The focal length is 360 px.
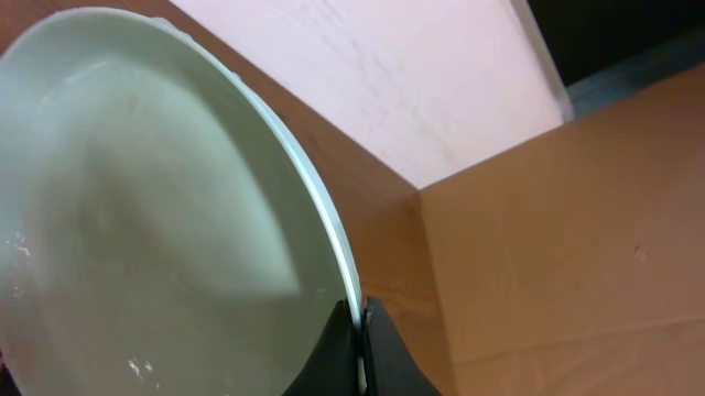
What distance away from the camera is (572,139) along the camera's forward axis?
0.72 m

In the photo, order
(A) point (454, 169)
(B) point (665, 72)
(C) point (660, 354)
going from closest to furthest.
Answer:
(C) point (660, 354) < (B) point (665, 72) < (A) point (454, 169)

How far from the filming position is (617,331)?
57.1 centimetres

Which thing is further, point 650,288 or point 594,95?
point 594,95

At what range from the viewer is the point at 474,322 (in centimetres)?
72.0

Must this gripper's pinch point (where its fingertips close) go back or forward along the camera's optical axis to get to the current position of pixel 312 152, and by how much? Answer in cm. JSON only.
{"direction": "forward", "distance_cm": 53.3}

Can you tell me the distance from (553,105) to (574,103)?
6.1cm

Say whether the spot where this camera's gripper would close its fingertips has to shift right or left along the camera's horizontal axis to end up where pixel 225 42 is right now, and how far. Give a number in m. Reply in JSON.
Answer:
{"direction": "left", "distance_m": 0.197}

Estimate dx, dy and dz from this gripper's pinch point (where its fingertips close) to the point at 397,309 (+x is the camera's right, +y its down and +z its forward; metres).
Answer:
(0.085, 0.165, 0.535)

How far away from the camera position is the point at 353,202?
2.168 ft

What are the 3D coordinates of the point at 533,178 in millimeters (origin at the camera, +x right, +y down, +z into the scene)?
(387, -37, 746)

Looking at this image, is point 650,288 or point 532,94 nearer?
point 650,288

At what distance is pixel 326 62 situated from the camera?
0.61m

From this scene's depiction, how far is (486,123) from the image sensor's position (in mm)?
756

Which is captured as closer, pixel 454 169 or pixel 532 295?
pixel 532 295

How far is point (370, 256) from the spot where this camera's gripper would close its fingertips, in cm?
54.4

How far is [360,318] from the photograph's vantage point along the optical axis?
82 millimetres

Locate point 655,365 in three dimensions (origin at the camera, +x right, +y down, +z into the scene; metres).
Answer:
(0.459, 0.254, 0.530)

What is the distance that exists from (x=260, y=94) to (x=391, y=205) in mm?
362

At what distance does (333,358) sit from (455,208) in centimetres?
81.6

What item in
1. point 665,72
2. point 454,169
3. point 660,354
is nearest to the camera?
point 660,354

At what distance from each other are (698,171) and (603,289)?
24.3 cm

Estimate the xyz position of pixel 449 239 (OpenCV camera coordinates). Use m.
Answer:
(0.232, 0.098, 0.822)

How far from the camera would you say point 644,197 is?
1.996 ft

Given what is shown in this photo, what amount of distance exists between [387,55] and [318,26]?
126 millimetres

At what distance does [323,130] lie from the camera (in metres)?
0.69

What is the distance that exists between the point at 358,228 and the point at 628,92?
584 millimetres
